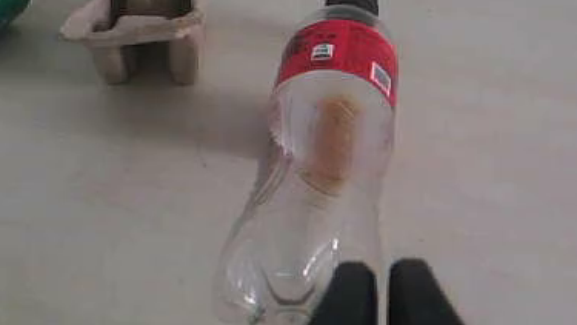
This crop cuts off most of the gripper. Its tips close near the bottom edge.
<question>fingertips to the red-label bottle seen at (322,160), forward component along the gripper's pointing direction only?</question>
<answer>227 mm</answer>
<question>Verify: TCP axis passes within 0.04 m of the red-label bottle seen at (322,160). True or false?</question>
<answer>False</answer>
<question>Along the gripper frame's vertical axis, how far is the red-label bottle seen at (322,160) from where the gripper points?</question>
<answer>75 mm down</answer>
